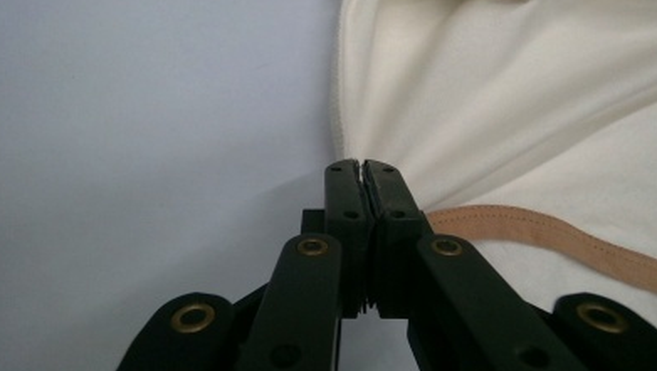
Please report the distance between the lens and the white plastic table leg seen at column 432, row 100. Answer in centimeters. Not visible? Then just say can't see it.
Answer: can't see it
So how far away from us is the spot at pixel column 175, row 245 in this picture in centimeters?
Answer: 10.6 cm.
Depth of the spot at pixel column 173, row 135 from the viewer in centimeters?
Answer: 11.8 cm.
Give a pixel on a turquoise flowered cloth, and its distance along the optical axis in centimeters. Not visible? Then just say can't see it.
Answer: can't see it
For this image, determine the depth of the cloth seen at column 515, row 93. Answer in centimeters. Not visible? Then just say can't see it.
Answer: 14.6 cm.
